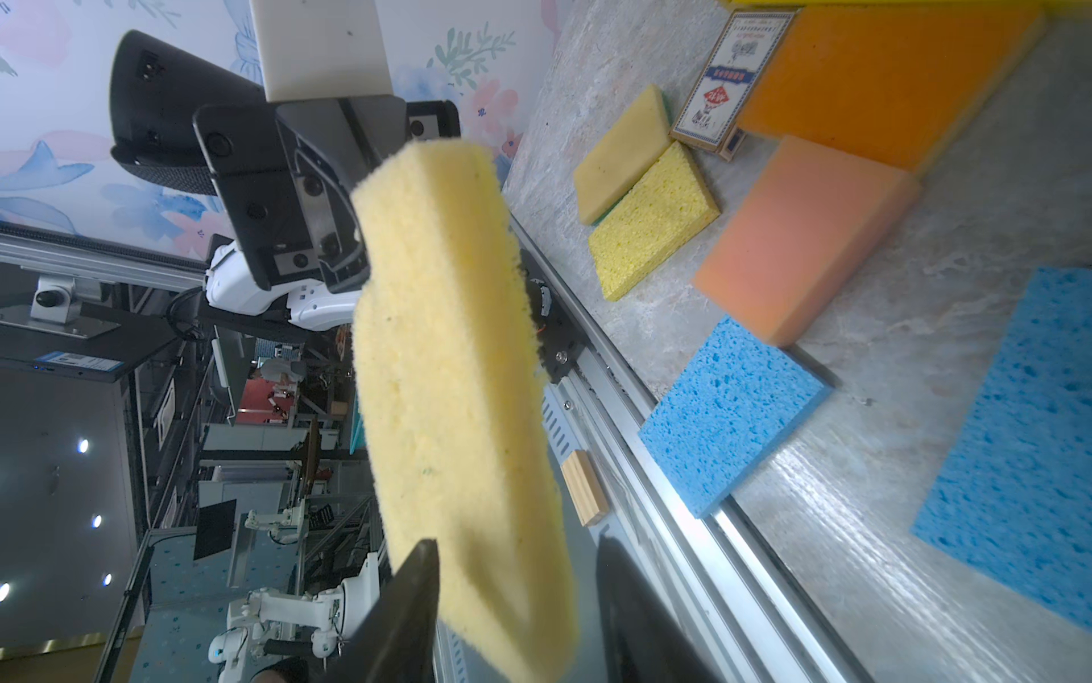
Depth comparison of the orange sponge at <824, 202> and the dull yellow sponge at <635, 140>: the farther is the dull yellow sponge.
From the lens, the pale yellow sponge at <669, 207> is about thirty-two centimetres away.
